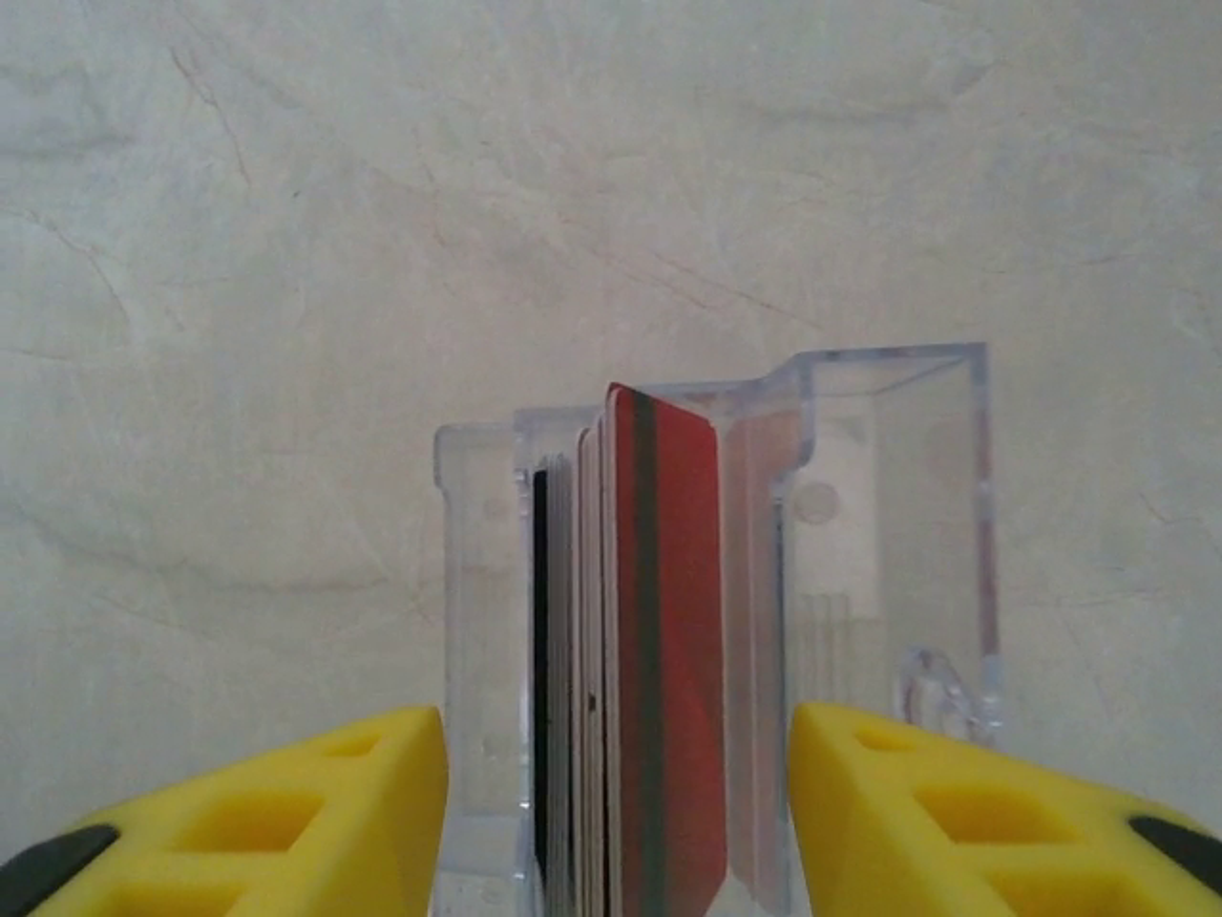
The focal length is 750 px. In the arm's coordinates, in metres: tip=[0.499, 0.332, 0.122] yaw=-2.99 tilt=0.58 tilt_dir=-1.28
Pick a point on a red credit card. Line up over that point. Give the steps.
Red credit card: pixel (663, 447)
Going straight down, the gripper lands at: (619, 729)
Offset right in the image: about 0.007 m
Offset up in the image: about 0.038 m
Image right, in the arm's axes = (cos(yaw), sin(yaw)) = (cos(-2.99), sin(-2.99)) = (-0.989, -0.151)
Image up, in the arm's axes = (-sin(yaw), cos(yaw)) = (0.151, -0.989)
Move = offset right * image right + offset up * image up = 0.007 * (-0.989, -0.151) + 0.038 * (0.151, -0.989) = (-0.001, -0.039) m
Target = tip + move = (0.499, 0.332) + (-0.001, -0.039) = (0.498, 0.293) m
Distance to move = sqrt((-0.001)^2 + (-0.039)^2) = 0.039 m
Lined up before the move (within 0.02 m)? 0.039 >= 0.02, so no
